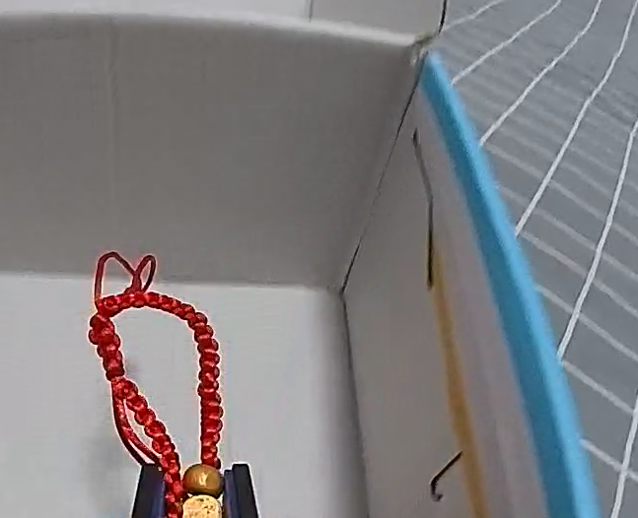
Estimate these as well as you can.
Could you figure out which of the point at 164,194 and the point at 631,433 is farther away?
The point at 631,433
Can you tell me whether the point at 383,517 or the point at 601,372 is closer to the camera?
The point at 383,517
Work out how far the point at 527,389 is from the camera's viewpoint. In mm, please.
111 millimetres
Depth of the point at 21,191 from the viewer? In mm, please.
201 millimetres
How long would a straight line from the point at 383,517 to the point at 95,411 be? In mm, please.
108 millimetres
